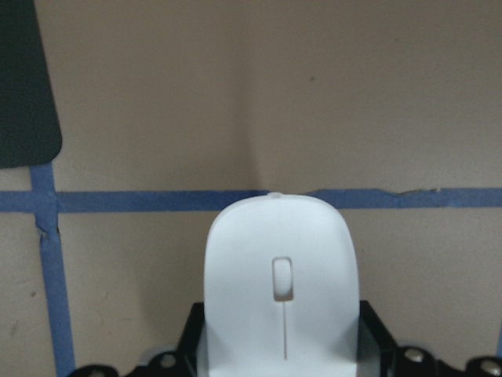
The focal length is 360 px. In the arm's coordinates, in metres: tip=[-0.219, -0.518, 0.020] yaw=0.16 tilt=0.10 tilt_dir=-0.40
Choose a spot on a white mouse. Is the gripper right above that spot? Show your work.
White mouse: at (281, 284)
Going straight down, the gripper lands at: (279, 319)
Gap right in the picture ≈ -0.003 m
Gap up in the picture ≈ 0.027 m
Picture right, in the arm's axes = (cos(yaw), sin(yaw)) = (cos(0.16), sin(0.16)) = (0.987, 0.159)
Picture up, in the arm's axes = (-sin(yaw), cos(yaw)) = (-0.159, 0.987)
Move = gap right × picture right + gap up × picture up = -0.003 × (0.987, 0.159) + 0.027 × (-0.159, 0.987) = (-0.007, 0.026) m
New position = tip + move = (-0.219, -0.518) + (-0.007, 0.026) = (-0.226, -0.492) m
Length of the move = √((-0.007)² + 0.026²) = 0.027 m
Lined up (within 0.02 m)? 0.027 ≥ 0.02, so no
